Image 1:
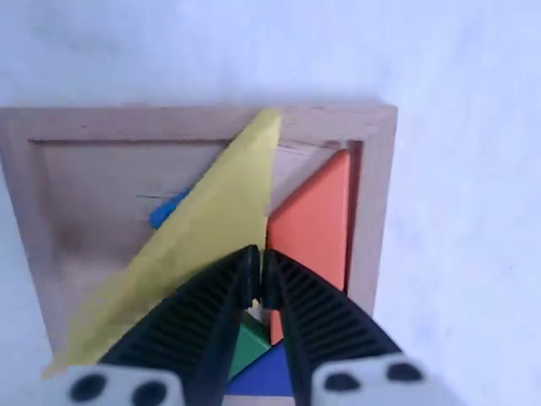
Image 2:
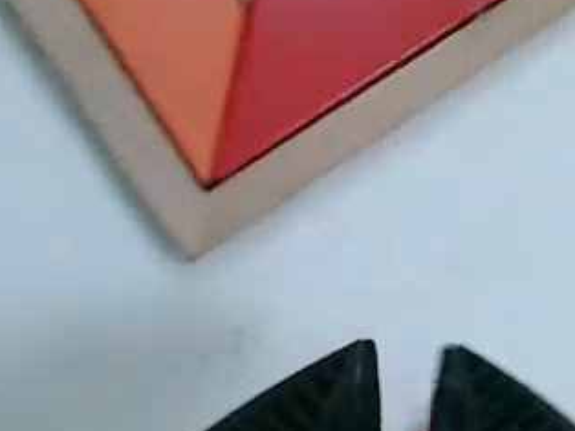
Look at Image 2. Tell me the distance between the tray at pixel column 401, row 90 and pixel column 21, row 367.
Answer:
Approx. 9.7 cm.
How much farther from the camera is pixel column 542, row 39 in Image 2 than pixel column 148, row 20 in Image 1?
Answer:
8.3 cm.
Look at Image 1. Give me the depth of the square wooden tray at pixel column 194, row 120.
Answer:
Approx. 11.3 cm.
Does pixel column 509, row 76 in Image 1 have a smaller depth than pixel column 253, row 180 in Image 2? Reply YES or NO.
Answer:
YES.
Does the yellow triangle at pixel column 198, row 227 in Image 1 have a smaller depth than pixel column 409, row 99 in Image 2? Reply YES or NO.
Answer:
YES.
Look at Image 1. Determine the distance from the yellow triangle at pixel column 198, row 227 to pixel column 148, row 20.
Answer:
Approx. 6.2 cm.
